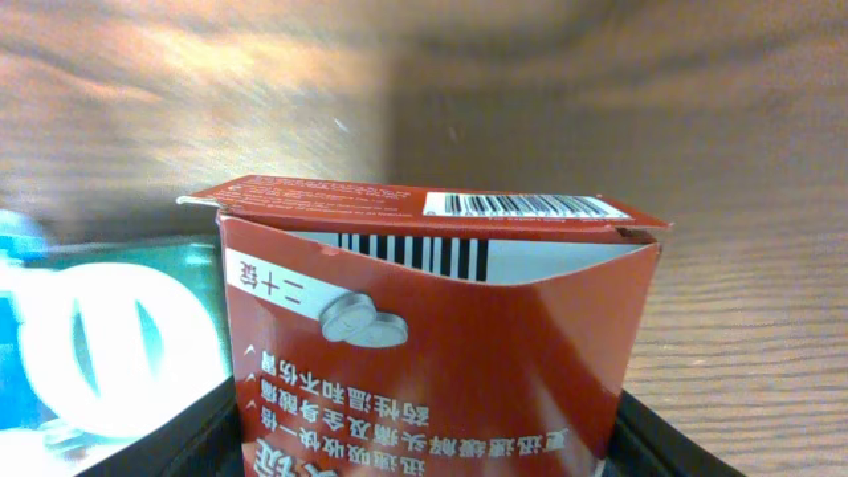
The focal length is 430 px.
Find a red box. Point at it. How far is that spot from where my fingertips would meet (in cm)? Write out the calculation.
Where the fingertips would meet: pixel (419, 394), depth ≈ 9.5 cm
Red box: pixel (433, 305), depth ≈ 6.0 cm
Forward = object depth − fingertip depth = 6.0 − 9.5 = -3.5 cm
Right of the fingertips ≈ 0.2 cm
Down from the fingertips ≈ -2.5 cm
Distance = √(forward² + right² + down²) = √((-3.5)² + 0.2² + (-2.5)²) = 4.3 cm
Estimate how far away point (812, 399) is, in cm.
16.1
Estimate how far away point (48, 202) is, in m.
0.149
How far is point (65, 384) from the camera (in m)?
0.141
